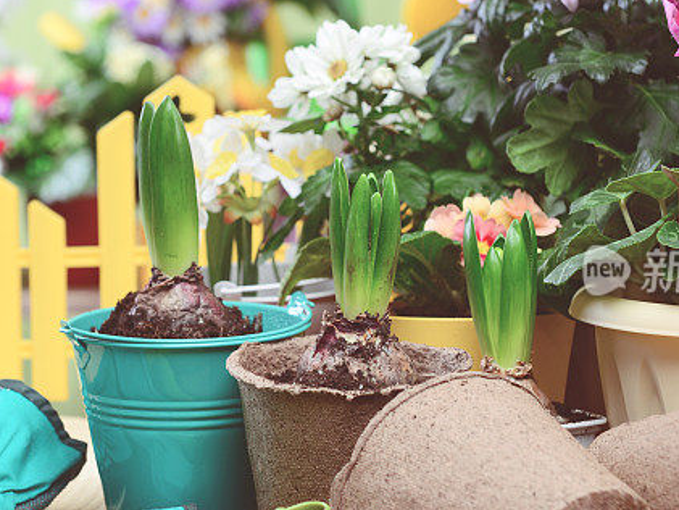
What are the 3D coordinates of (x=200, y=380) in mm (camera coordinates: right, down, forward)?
(-99, 89, 788)

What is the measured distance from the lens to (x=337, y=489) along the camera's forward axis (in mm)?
651

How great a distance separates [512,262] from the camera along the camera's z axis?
0.77 meters

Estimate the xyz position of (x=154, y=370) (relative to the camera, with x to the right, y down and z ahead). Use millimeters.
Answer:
(-131, 82, 781)

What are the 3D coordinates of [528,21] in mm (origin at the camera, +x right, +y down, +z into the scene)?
(163, -202, 973)

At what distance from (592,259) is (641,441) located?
0.55 feet

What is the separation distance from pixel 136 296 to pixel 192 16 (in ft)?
4.03

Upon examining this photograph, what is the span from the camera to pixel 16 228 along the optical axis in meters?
1.34

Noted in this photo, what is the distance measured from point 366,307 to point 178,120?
198 mm

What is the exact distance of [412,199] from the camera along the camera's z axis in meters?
0.94

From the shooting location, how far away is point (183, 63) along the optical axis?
201cm

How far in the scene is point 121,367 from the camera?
79cm

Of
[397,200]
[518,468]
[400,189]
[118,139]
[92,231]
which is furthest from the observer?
[92,231]

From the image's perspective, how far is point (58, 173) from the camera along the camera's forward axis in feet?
5.93

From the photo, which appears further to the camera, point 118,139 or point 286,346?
point 118,139

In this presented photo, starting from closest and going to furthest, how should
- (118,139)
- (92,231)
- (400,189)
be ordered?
(400,189)
(118,139)
(92,231)

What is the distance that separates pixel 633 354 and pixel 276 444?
0.85 feet

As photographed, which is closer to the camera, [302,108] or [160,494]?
[160,494]

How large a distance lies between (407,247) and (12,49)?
201cm

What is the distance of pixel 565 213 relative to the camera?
93cm

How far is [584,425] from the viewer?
0.84m

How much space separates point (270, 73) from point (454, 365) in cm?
133

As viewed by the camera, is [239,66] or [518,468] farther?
[239,66]
